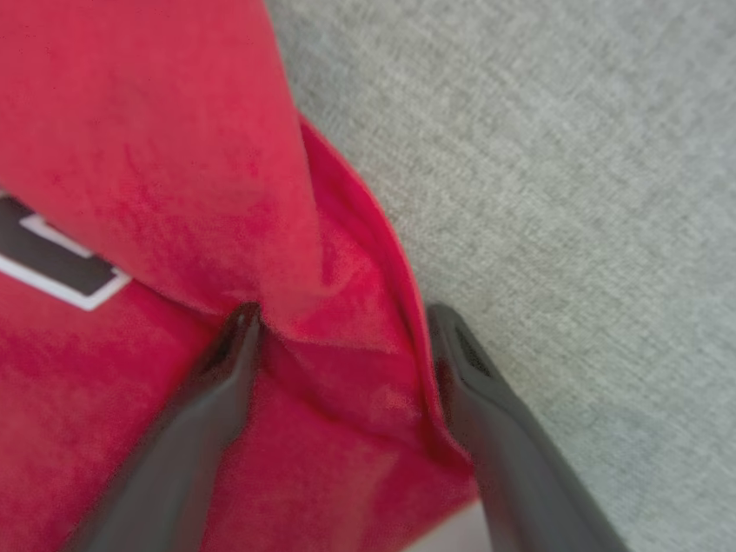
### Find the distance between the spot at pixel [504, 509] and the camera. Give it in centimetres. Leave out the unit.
6.6

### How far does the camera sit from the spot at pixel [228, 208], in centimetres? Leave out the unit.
7.2

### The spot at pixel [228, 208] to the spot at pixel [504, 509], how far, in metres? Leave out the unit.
0.065

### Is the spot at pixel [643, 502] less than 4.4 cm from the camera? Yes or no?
no

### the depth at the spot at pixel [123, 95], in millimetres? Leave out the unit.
65

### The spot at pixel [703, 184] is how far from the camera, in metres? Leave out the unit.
0.085

